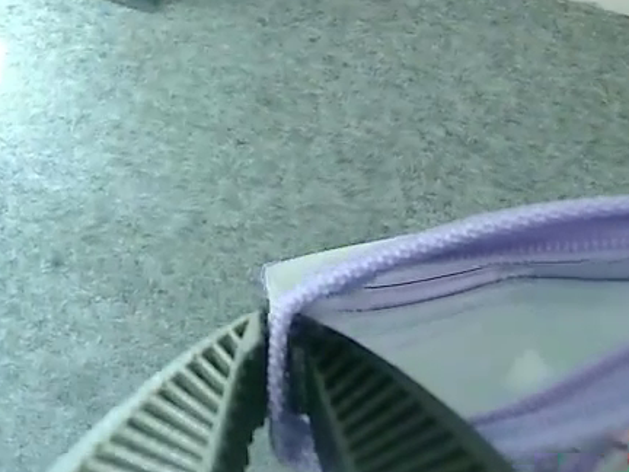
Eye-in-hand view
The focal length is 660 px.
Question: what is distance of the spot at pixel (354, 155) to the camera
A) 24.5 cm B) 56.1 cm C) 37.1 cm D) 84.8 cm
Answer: C

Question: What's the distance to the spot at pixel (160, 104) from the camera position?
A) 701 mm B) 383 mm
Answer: B

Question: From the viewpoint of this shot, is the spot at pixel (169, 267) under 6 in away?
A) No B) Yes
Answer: A

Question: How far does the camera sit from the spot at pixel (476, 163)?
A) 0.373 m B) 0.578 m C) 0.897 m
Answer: A

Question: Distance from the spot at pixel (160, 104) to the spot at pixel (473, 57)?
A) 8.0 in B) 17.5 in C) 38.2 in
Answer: A

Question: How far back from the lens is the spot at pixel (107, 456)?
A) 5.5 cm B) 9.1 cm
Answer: B

